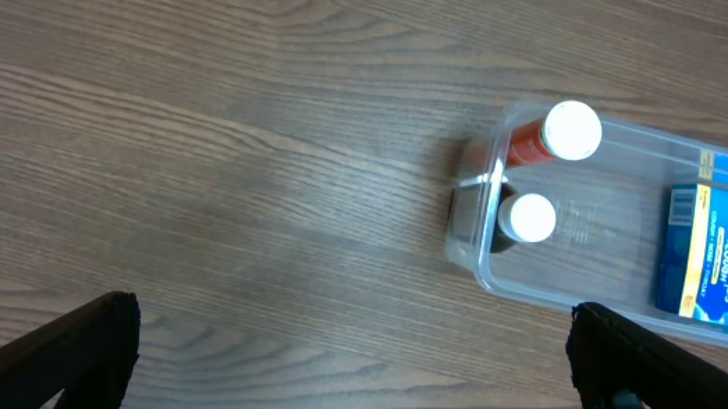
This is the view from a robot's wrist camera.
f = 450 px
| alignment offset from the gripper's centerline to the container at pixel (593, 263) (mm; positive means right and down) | (215, 187) |
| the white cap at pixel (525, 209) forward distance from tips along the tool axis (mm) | 164 |
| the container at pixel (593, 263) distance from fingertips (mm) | 378 |
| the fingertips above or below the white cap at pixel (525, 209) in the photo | below |
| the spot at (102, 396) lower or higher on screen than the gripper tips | lower |
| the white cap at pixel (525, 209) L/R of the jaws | right |
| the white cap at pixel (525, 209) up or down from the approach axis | down |
